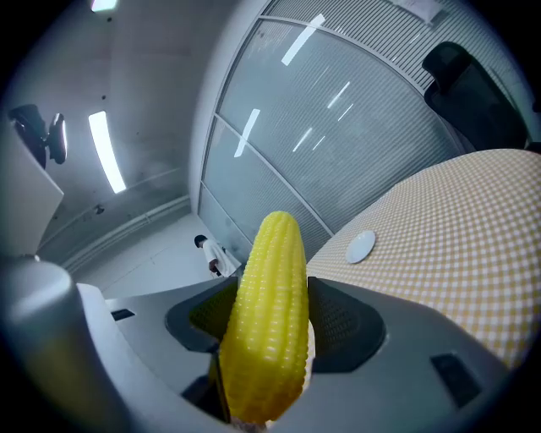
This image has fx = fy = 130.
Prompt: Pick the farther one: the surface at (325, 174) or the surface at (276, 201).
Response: It's the surface at (276, 201).

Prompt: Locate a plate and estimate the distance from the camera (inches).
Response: (361, 246), 16.1 inches

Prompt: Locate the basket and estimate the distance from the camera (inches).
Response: The camera can't see the basket from here.

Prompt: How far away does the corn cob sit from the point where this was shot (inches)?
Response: 2.4 inches from the camera.

